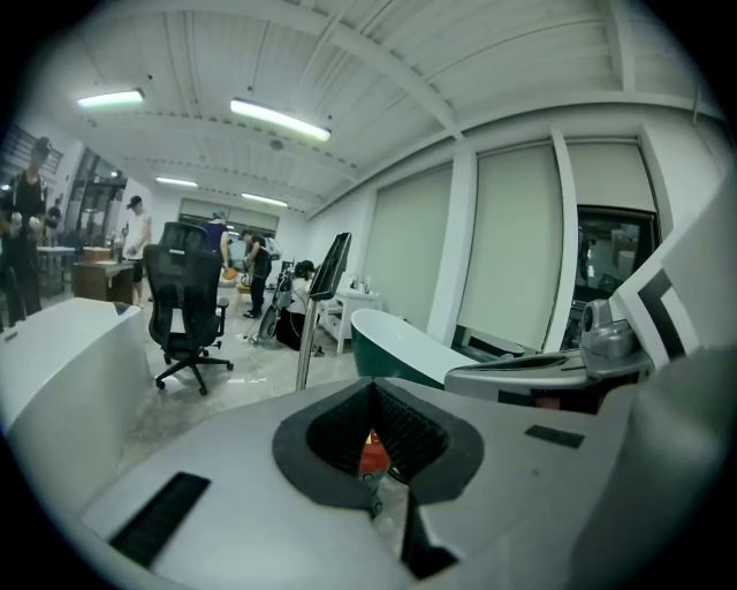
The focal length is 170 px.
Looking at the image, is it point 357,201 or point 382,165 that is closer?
point 382,165

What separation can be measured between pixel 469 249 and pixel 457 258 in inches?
7.21

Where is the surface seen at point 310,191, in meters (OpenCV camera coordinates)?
(-1.595, -2.619, 4.042)

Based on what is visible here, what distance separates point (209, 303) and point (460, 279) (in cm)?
200.2

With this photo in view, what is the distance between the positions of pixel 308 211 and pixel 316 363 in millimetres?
4485

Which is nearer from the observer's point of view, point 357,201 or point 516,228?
point 516,228

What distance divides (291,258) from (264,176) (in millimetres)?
2320

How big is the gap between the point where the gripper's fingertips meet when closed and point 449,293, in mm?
1591

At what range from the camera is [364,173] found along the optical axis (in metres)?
2.675

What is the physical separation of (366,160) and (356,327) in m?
2.734

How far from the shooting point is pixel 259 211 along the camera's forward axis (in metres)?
4.145

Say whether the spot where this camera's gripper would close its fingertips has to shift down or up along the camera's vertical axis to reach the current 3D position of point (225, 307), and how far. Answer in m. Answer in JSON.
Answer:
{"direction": "down", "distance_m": 0.068}

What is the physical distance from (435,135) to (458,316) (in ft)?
6.624

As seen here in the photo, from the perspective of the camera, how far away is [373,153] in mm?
2298

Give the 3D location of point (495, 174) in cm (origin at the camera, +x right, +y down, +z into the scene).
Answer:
(123.3, -116.7, 131.0)

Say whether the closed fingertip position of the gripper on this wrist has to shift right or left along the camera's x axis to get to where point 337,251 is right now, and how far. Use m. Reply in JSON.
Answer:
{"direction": "left", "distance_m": 0.088}

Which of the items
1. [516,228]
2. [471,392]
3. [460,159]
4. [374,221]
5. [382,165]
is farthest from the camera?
[374,221]

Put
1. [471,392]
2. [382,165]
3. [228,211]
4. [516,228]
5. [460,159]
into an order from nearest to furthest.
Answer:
[471,392] → [516,228] → [460,159] → [382,165] → [228,211]

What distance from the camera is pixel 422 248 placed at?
2037 mm

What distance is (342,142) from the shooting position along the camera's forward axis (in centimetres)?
209.2

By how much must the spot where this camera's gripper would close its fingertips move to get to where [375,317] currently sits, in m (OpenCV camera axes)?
(0.039, 0.212, 1.674)

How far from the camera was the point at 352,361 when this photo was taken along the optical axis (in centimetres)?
197.0

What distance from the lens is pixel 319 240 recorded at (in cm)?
449.9

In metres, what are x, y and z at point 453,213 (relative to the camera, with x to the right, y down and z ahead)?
(0.811, -0.777, 1.549)

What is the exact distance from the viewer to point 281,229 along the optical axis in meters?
4.486

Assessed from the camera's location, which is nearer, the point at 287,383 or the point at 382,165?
the point at 287,383

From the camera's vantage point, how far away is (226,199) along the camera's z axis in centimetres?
354.8
